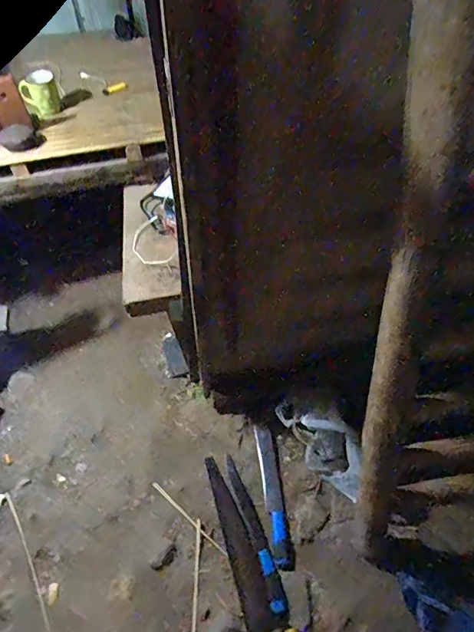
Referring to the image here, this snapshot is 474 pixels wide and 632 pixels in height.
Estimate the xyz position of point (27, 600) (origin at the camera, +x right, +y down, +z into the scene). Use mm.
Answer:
(-516, 701, 1066)

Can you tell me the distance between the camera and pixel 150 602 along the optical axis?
1075 mm

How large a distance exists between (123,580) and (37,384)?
0.629 metres

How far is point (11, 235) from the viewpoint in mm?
1482

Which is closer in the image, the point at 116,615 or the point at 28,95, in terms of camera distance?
the point at 116,615

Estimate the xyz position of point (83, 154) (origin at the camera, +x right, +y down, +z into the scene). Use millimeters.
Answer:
(-484, -508, 1360)

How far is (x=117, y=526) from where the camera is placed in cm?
117.4

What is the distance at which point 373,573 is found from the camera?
105.0 cm

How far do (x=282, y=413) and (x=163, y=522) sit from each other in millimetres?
438

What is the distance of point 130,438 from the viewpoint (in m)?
1.301

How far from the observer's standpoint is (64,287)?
1.597 m

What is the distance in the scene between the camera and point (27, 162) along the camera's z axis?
1.325 meters

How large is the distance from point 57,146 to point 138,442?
963mm

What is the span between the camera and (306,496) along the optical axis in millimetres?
1193

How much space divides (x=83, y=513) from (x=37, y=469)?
18.7cm

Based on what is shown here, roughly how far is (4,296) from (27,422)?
0.520 meters

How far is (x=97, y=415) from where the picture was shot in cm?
132.0

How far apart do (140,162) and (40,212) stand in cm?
39.3

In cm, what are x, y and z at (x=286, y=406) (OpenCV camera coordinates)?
(13.1, 24.1, 114.6)

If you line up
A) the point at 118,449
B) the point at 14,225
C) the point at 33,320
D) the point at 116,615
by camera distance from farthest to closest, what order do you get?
the point at 33,320 > the point at 14,225 > the point at 118,449 > the point at 116,615

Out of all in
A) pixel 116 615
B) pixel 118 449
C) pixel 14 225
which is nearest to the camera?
pixel 116 615

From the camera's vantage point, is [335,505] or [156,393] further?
[156,393]
